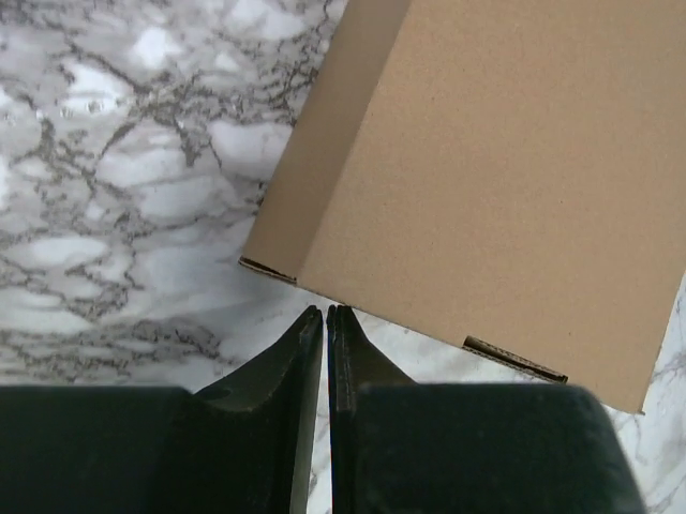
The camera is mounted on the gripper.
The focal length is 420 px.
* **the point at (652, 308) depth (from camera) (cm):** 17
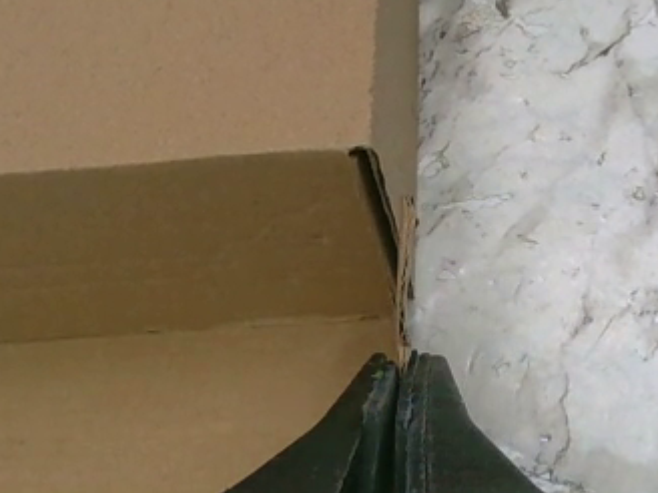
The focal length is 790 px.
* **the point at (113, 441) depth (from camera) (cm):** 19
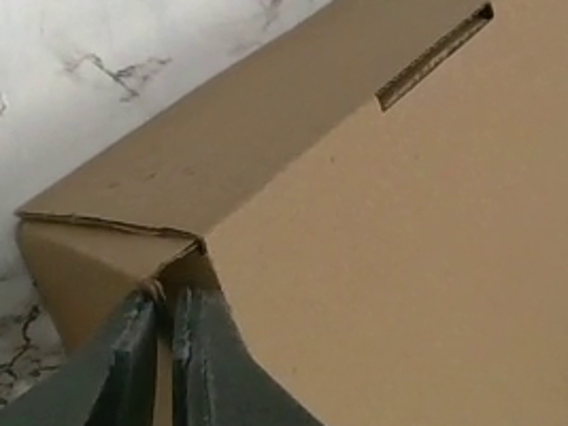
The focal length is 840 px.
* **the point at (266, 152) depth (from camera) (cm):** 18
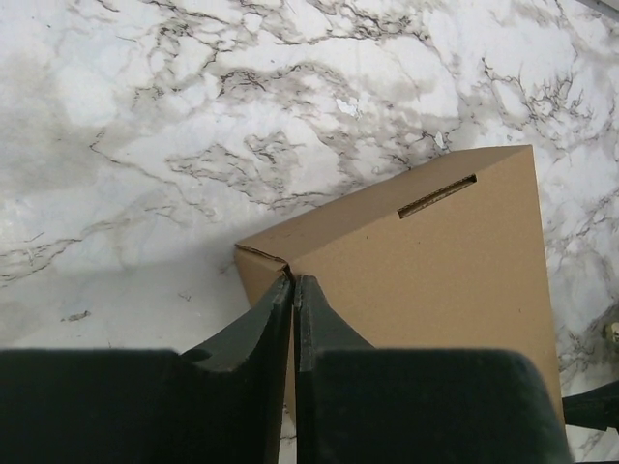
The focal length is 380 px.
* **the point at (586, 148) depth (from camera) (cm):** 40
